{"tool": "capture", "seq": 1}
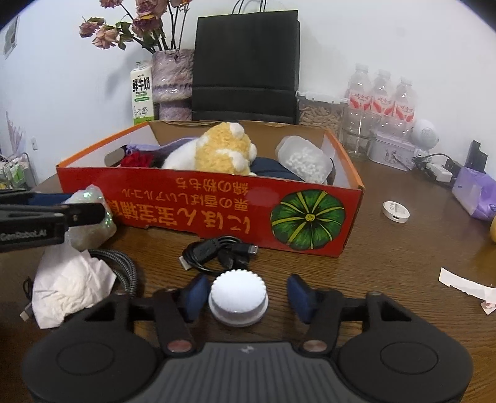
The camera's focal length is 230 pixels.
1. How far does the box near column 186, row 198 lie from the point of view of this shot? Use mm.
187 mm.
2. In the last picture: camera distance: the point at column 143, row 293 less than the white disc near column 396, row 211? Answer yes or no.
Yes.
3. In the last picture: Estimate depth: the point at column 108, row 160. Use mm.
284 mm.
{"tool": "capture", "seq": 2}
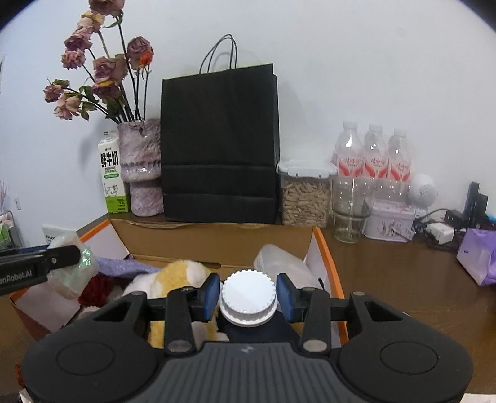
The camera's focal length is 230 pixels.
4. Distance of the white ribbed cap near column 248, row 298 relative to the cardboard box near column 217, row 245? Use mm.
202 mm.
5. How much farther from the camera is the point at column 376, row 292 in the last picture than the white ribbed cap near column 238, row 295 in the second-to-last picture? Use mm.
140 mm.
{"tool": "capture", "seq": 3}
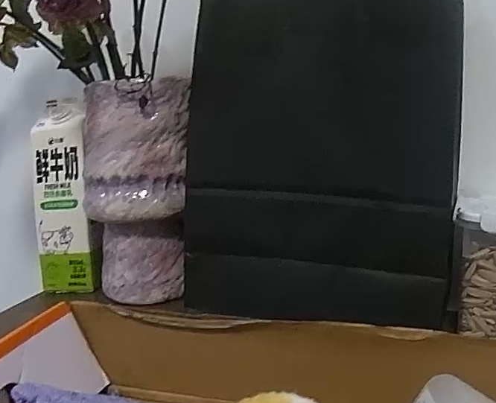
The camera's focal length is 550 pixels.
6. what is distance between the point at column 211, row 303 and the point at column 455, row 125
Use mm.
285 mm.
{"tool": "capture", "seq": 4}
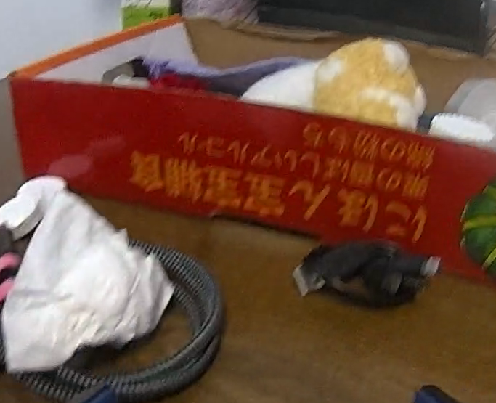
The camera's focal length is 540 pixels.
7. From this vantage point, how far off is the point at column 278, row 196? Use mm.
263 mm.
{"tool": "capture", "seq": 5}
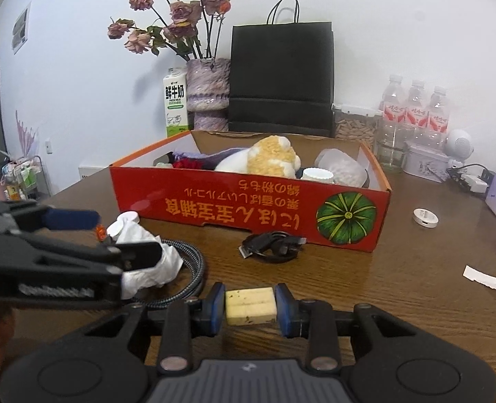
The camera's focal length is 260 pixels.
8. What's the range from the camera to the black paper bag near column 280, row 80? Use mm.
552 mm.
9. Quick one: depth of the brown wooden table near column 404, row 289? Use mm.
192 mm.
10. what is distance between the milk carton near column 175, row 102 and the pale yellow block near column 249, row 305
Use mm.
705 mm.
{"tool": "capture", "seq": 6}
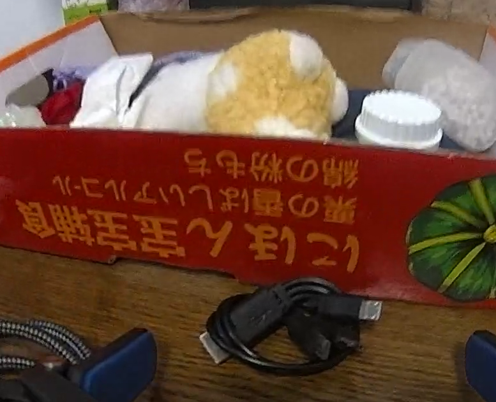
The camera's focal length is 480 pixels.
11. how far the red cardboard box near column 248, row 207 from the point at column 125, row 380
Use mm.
78 mm.
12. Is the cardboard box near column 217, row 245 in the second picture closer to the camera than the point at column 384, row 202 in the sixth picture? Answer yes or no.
No.
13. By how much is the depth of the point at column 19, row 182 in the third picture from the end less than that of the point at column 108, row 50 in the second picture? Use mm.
148 mm.
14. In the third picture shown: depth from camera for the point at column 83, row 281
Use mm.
644 mm.
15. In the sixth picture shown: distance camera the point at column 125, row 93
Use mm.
256 mm.
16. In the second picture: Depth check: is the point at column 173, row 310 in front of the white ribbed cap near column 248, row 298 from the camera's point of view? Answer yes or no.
Yes.
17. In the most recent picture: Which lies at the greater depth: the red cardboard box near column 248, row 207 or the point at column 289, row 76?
The point at column 289, row 76.
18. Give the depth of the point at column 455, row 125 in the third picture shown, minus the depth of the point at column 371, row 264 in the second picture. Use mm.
96 mm.
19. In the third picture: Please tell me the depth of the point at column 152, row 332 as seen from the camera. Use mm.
368 mm.
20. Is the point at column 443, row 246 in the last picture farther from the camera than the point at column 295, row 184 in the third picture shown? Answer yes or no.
No.
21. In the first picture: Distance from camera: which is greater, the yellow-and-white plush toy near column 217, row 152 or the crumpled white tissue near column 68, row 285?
The yellow-and-white plush toy.
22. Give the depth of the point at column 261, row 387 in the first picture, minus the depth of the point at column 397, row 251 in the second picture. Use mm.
-320 mm.
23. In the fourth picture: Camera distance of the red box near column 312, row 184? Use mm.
253 mm.
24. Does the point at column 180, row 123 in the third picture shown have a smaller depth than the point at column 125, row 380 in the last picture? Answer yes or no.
No.
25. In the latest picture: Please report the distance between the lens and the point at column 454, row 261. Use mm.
158 mm.
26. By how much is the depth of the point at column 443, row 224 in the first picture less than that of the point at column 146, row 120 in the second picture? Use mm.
193 mm.
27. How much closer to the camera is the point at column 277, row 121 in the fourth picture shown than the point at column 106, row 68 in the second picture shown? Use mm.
67 mm.
